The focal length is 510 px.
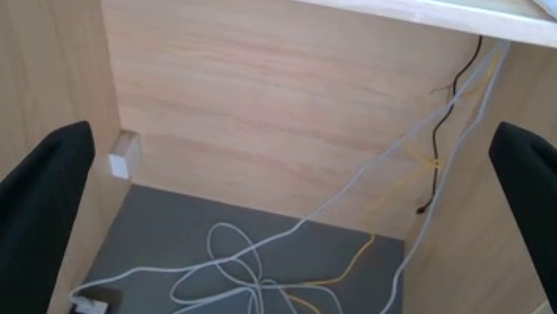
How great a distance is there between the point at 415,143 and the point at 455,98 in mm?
134

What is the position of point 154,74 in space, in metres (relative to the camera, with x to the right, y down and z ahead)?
(-0.239, -0.160, 1.001)

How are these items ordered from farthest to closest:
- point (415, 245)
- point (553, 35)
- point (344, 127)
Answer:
point (415, 245) → point (344, 127) → point (553, 35)

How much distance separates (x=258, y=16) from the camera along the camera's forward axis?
2.871 feet

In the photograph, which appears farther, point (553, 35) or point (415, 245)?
point (415, 245)

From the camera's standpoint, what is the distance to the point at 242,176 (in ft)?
3.91

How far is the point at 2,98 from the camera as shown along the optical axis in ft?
2.27

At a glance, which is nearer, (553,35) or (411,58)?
(553,35)

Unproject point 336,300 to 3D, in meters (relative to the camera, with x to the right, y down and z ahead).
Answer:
(0.129, 0.315, 1.143)

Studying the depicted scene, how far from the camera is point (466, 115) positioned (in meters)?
0.92

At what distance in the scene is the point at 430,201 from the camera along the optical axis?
3.557 feet

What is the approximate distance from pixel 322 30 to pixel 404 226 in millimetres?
540

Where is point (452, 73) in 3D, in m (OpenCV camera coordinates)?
(0.293, -0.141, 0.881)

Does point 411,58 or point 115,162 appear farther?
point 115,162

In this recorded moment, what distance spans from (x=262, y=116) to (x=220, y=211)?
1.040 feet

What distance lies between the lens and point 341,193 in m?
1.16

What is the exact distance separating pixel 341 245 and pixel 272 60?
498mm

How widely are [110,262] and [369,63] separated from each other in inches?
28.25

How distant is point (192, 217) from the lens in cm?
124.0

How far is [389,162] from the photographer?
1.06 m

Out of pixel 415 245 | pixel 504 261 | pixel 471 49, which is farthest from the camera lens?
pixel 415 245

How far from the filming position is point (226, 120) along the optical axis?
106.5 centimetres

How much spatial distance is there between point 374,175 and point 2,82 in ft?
2.36
